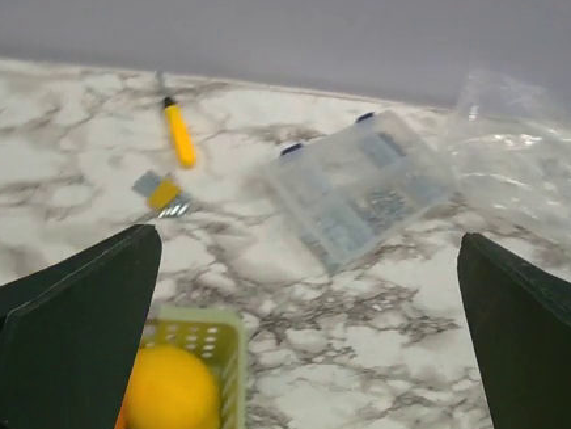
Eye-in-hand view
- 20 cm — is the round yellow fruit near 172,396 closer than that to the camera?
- no
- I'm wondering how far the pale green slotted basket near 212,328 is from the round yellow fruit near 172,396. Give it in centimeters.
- 5.5 cm
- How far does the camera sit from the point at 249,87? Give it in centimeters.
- 66.9 cm
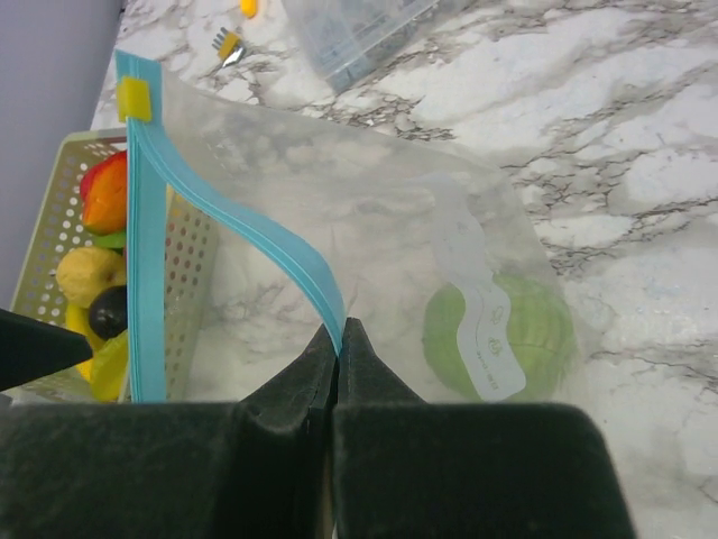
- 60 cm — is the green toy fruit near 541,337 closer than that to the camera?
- yes
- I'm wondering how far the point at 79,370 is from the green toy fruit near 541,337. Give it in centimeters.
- 47.1 cm
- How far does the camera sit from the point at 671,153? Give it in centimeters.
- 32.6 cm
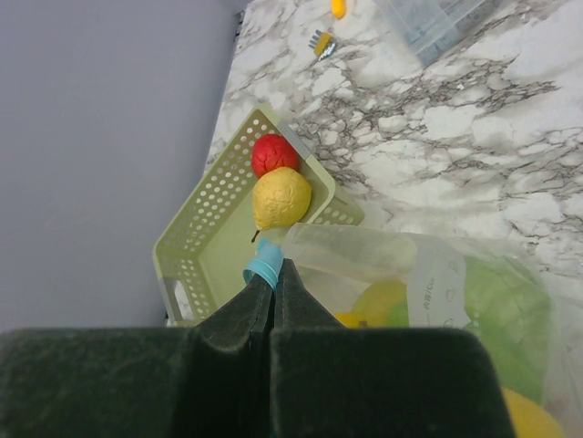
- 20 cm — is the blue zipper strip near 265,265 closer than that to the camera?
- yes
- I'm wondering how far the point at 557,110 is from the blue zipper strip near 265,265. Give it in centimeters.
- 33.8 cm
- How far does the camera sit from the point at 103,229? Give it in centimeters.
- 60.9 cm
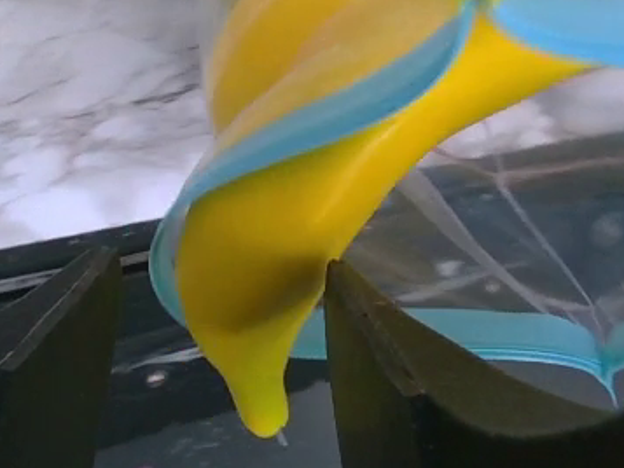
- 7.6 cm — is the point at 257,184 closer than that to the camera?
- no
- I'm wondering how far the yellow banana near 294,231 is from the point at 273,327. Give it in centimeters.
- 2.8 cm
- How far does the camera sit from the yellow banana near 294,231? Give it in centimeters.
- 14.6 cm
